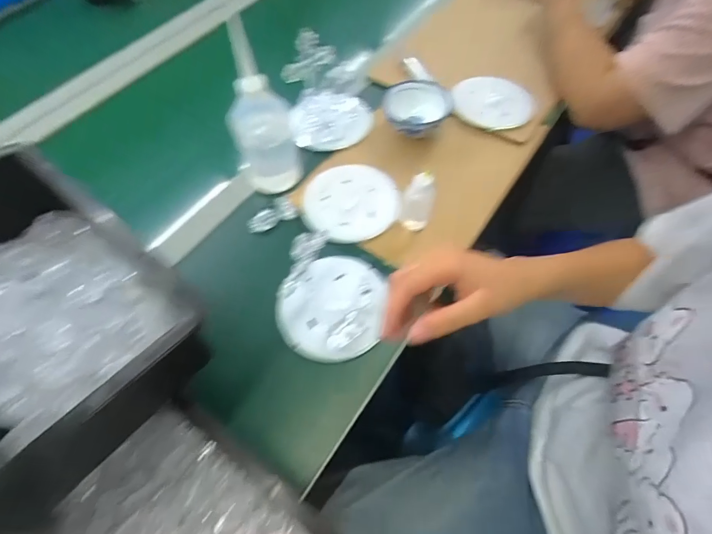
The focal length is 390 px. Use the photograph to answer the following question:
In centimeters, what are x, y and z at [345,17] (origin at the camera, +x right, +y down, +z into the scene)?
(-3.3, -78.7, 123.3)

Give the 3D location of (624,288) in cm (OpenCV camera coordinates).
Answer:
(25.5, 2.1, 37.1)

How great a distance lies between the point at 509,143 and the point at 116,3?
37.07 inches

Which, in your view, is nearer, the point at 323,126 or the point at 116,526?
the point at 116,526

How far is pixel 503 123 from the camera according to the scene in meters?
0.614

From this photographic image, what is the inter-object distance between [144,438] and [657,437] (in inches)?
16.39

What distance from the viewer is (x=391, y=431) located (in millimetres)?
1067

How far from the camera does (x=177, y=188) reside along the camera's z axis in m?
0.809

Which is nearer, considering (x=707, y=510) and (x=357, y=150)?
(x=707, y=510)

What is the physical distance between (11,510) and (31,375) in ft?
0.452

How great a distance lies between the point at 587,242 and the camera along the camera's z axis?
0.892 m

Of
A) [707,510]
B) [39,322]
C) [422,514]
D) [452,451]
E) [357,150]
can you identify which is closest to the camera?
[707,510]

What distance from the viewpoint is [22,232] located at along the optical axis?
397 mm

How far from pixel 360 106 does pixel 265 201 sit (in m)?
0.232

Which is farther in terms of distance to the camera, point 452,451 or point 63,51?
point 63,51

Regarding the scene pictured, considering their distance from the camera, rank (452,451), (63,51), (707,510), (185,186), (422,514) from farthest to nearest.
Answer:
(63,51)
(185,186)
(452,451)
(422,514)
(707,510)

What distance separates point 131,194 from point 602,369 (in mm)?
867

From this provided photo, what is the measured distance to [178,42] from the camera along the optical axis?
87.7cm

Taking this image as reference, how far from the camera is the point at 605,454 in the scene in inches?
16.50

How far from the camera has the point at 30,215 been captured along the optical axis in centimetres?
39.9

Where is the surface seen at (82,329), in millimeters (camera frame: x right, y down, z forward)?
(-233, 53, 333)

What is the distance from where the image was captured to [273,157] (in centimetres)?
54.9

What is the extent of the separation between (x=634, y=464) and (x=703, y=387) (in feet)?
0.280
